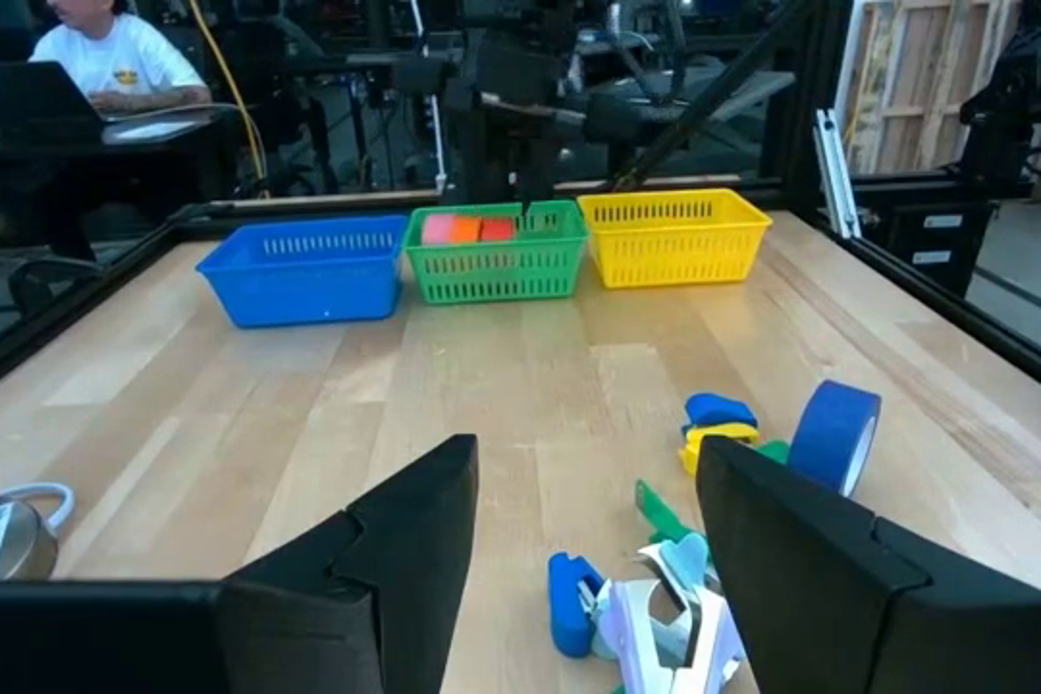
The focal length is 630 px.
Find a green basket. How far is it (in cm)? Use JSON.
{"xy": [525, 268], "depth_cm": 50.8}
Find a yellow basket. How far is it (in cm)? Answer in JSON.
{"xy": [679, 238], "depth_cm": 51.7}
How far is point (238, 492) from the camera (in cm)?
33.0
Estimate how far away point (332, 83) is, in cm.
287.3
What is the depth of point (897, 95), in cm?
297.6
